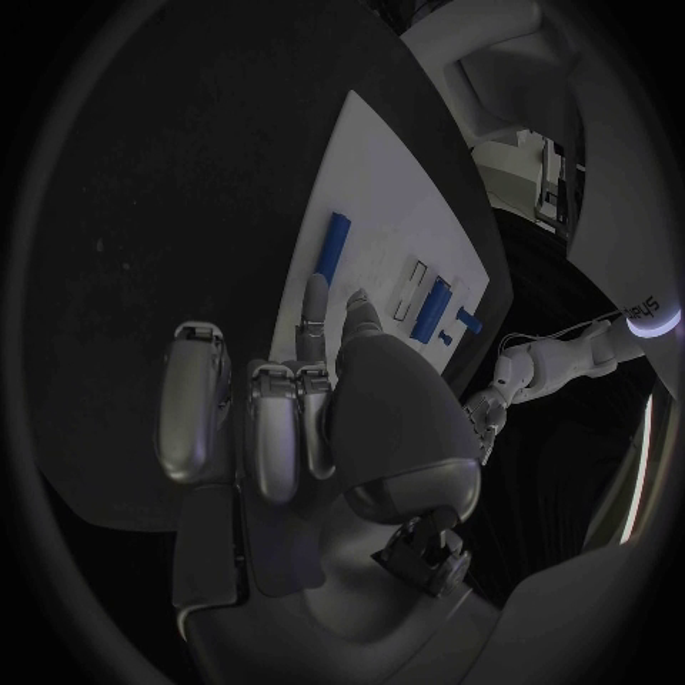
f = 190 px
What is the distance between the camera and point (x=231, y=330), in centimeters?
14.1
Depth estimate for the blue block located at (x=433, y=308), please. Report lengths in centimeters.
20.6
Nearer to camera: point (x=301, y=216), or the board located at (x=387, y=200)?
point (x=301, y=216)
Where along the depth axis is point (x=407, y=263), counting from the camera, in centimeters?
19.2
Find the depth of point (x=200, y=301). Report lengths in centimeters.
12.0
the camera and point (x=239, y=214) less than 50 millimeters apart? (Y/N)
N
